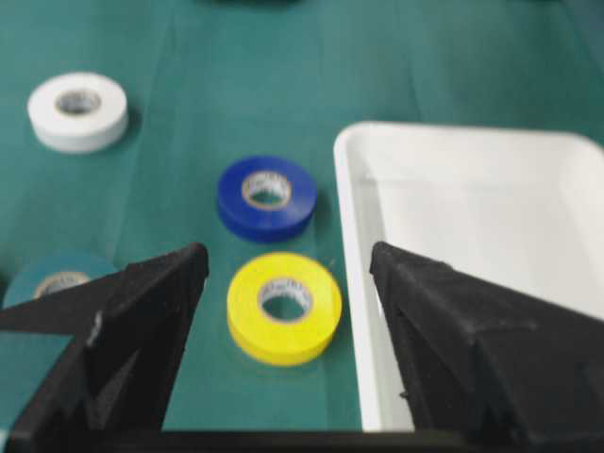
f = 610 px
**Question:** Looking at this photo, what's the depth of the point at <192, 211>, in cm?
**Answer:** It's 45.7cm away.

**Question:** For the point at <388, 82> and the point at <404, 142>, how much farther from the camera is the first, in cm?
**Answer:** Depth difference is 10.7cm.

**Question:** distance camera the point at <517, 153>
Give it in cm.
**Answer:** Around 49.6cm.

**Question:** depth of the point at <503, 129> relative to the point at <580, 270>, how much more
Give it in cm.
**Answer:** The point at <503, 129> sits 10.0cm further back.

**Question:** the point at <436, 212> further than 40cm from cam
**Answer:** Yes.

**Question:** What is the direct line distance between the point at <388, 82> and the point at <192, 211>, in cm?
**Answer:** That's roughly 24.8cm.

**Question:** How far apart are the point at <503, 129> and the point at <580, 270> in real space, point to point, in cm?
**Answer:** 16.1cm

